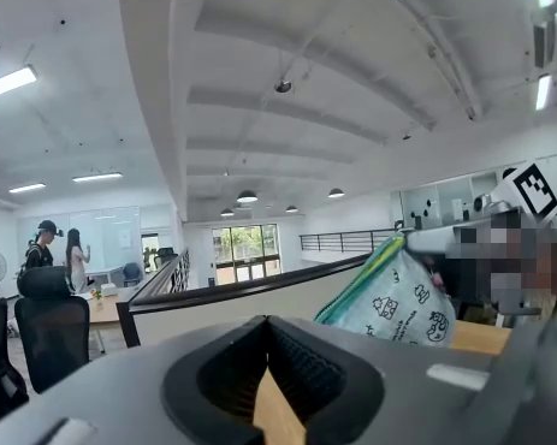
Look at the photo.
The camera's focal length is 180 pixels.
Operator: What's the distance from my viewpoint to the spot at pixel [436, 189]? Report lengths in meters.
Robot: 4.85
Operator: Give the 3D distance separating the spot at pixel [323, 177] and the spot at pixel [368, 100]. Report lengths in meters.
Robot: 3.79
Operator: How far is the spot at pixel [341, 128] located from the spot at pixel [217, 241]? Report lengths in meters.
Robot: 5.55
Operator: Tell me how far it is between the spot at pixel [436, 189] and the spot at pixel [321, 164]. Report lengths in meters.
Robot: 3.95
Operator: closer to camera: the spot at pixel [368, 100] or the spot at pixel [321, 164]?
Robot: spot at pixel [368, 100]
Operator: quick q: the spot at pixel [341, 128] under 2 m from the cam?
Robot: No
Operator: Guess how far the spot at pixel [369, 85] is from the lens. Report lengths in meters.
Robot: 2.57
